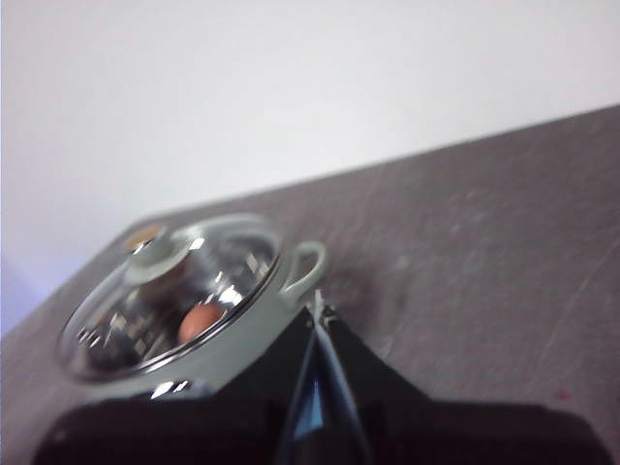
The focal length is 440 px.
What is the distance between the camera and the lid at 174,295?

Approximately 19.8 inches

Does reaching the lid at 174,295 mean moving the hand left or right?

Left

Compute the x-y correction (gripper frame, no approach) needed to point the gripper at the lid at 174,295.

6.4 inches to the left, 7.0 inches down

